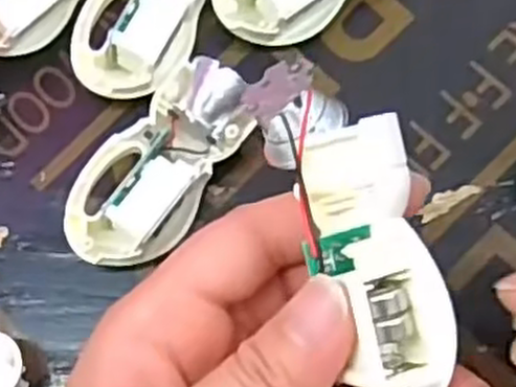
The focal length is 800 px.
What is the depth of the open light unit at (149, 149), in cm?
24.1
